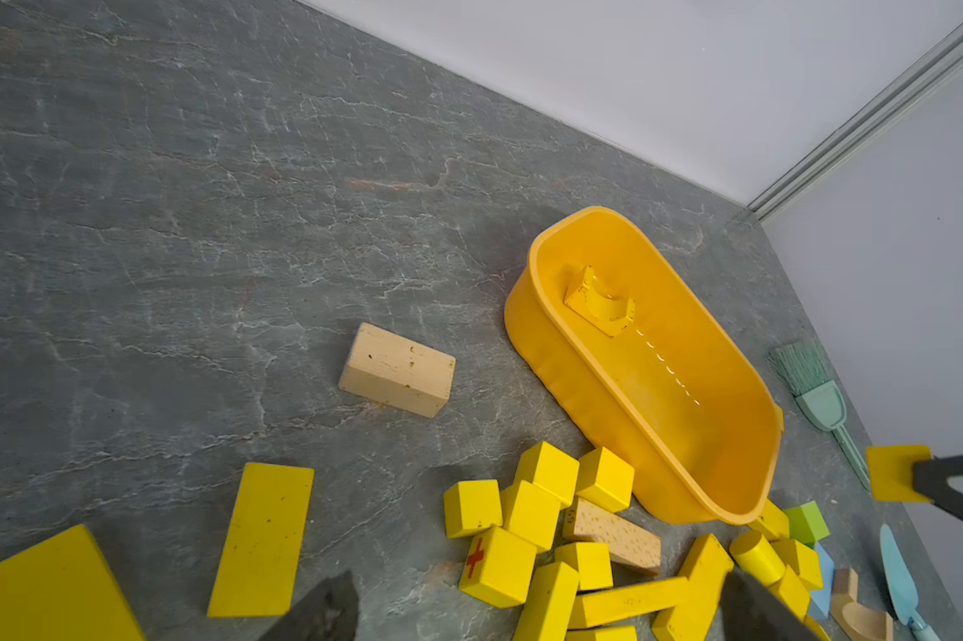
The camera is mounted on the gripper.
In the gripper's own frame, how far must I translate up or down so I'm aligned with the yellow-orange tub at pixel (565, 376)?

Down: 6.3cm

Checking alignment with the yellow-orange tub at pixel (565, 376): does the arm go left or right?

right

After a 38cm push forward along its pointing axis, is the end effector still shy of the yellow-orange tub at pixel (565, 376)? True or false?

False

